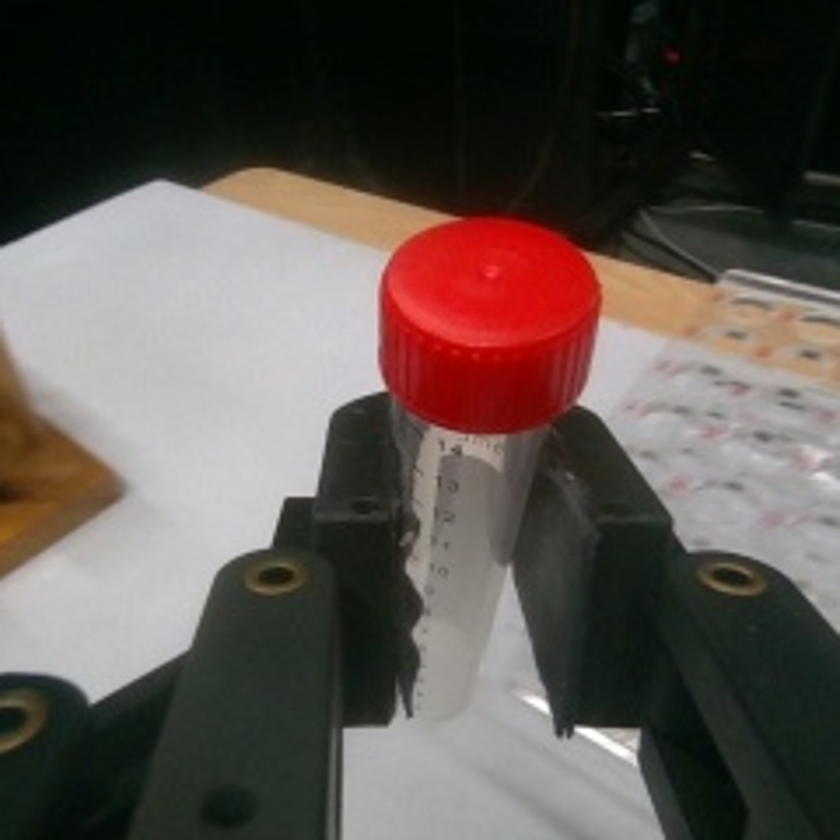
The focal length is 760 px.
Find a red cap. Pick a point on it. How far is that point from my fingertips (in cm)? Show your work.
Where the fingertips would meet: at (444, 463), depth ≈ 11.2 cm
Red cap: at (491, 292), depth ≈ 5.9 cm
Forward = object depth - fingertip depth = 5.9 - 11.2 = -5.3 cm
Right of the fingertips ≈ 0.0 cm
Down from the fingertips ≈ -1.6 cm
Straight-line distance = √(forward² + right² + down²) = √((-5.3)² + 0.0² + (-1.6)²) = 5.5 cm
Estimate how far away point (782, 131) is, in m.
1.48
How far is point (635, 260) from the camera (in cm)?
170.1
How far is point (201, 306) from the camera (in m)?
0.44
